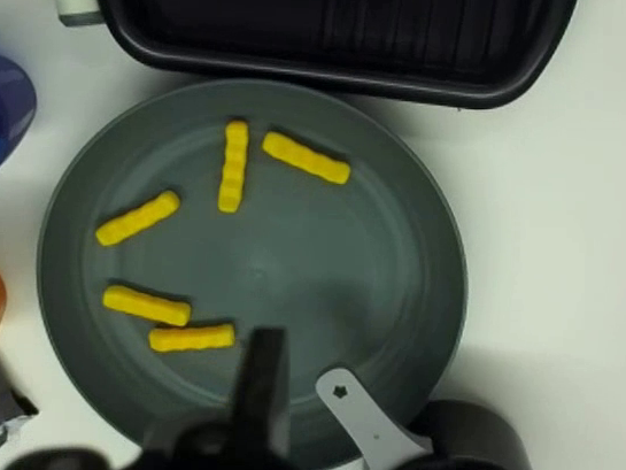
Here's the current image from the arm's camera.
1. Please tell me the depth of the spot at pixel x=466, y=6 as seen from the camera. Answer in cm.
Depth: 46.7cm.
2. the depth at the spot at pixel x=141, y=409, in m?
0.545m or so.
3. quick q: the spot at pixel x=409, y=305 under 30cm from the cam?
No
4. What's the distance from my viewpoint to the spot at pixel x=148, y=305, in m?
0.525m, roughly.
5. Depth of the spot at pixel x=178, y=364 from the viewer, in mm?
Maybe 546mm.
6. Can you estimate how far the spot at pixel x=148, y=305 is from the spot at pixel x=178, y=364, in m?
Around 0.048m.
